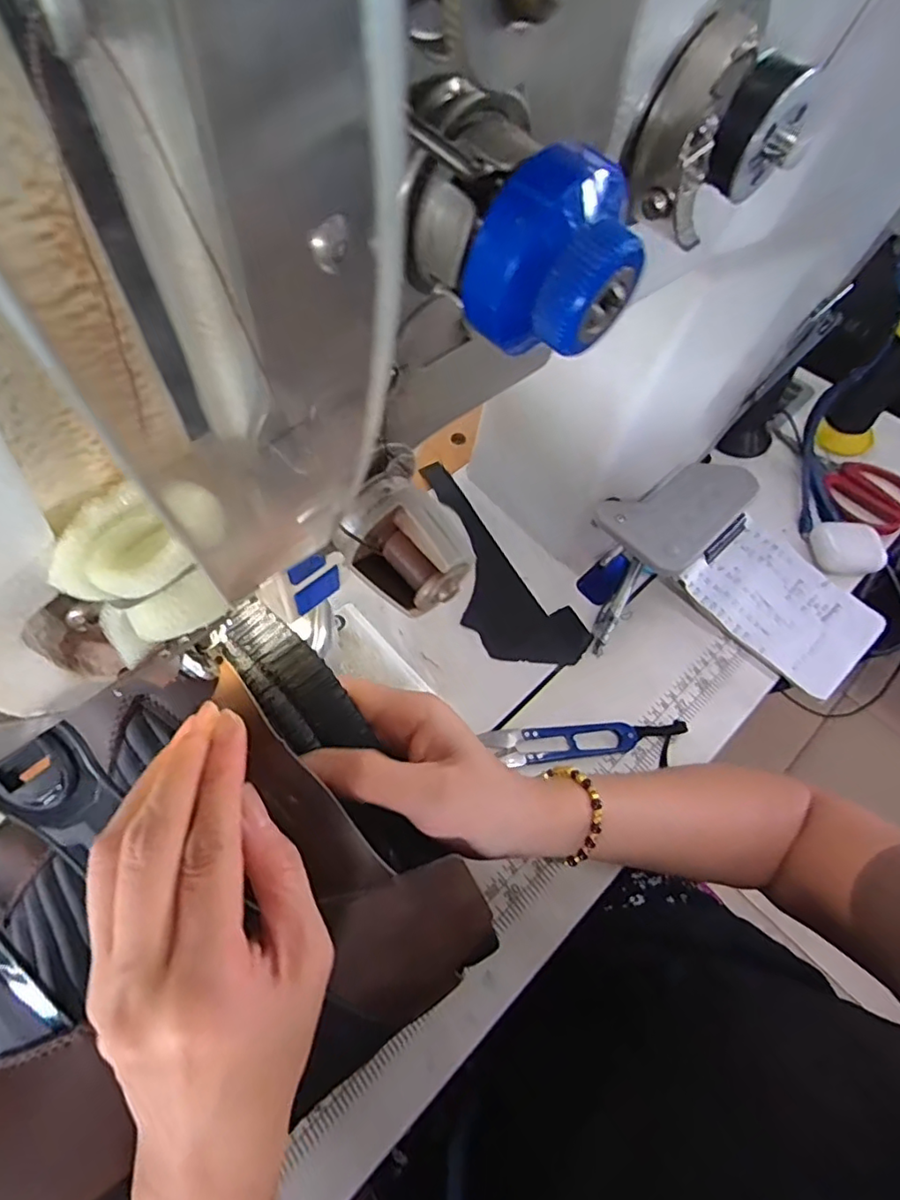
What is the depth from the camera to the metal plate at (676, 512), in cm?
41.0
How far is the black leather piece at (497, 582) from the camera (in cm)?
47.0
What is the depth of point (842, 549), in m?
0.490
